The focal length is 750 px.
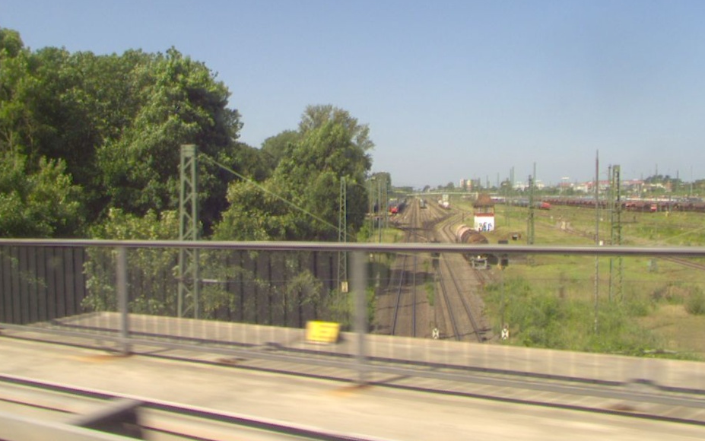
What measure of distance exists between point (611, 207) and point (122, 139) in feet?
132

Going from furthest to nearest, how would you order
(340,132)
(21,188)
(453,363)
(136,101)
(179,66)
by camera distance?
(340,132)
(136,101)
(179,66)
(453,363)
(21,188)

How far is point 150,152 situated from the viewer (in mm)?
62904

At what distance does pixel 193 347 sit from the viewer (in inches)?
275

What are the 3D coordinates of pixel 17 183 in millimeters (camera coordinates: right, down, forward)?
(-18657, -1987, 39894)

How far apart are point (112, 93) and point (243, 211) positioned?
3174 cm

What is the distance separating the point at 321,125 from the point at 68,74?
26.1 metres

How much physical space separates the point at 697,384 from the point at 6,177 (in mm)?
35533

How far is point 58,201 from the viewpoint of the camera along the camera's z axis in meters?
42.7

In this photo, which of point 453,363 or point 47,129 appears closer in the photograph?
point 453,363

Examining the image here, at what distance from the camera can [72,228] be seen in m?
42.7

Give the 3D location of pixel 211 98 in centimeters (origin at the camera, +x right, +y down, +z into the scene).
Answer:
(-1211, -1001, 6258)

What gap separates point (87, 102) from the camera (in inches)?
2401

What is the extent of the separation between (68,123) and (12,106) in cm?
1110

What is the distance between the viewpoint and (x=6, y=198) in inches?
1489

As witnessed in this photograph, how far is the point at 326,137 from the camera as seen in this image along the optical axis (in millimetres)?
75651

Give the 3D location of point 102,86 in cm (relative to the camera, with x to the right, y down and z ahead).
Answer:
(-2405, -1240, 6956)

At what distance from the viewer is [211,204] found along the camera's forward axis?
66.5m

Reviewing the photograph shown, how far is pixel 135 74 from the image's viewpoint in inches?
2593

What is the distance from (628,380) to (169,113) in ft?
130

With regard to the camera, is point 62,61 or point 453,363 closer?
point 453,363

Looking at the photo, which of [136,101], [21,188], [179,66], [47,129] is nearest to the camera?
[21,188]

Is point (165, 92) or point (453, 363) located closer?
point (453, 363)
